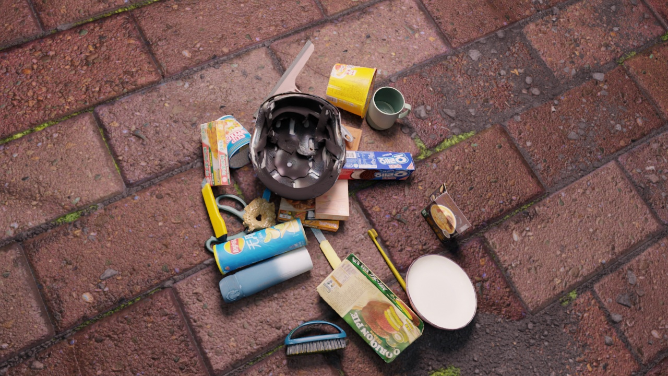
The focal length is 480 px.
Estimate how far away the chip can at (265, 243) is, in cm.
111.9
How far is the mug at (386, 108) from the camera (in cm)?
128.5
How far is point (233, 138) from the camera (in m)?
1.158
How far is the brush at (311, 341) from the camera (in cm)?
110.2
